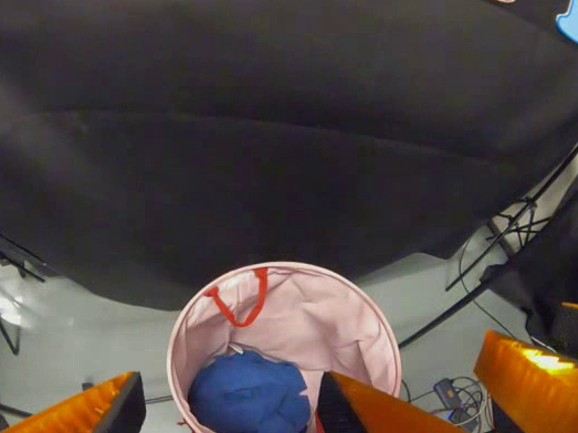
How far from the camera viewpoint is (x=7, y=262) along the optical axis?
801 mm

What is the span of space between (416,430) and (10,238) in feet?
2.922

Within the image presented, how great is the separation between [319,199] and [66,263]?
634 millimetres

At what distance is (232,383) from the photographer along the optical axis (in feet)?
2.116

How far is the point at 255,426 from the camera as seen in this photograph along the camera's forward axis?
0.581m

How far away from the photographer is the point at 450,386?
0.846m

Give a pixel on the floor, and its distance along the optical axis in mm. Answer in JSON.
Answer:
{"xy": [80, 342], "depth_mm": 792}

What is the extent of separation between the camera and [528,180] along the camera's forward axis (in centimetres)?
54.1

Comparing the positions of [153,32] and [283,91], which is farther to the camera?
[283,91]

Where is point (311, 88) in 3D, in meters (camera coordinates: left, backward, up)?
(-0.040, -0.513, 0.223)

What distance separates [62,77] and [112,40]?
10.3cm

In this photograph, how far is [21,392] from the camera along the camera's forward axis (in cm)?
61.4

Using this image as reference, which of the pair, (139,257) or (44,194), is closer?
(44,194)

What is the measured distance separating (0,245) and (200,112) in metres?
0.657

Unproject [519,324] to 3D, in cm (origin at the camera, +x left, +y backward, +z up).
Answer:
(-89.7, -107.5, -42.5)

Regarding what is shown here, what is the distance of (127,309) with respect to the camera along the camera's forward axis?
925mm

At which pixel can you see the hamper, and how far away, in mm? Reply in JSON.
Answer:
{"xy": [346, 326], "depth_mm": 599}

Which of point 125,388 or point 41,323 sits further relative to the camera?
point 41,323

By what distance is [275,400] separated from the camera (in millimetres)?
632
